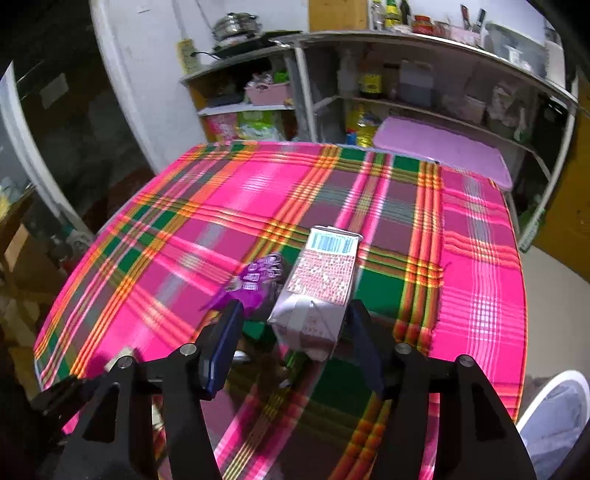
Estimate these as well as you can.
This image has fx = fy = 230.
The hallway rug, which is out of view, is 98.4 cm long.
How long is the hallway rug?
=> 98.4 cm
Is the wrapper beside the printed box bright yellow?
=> No, the wrapper beside the box is purple.
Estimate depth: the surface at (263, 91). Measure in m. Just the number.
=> 0.789
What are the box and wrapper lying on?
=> They are on a table covered with a colourful plaid cloth.
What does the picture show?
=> Two black gripper arms reach over a table with a bright plaid cloth, where a printed box and a purple wrapper lie, with cluttered shelves behind.
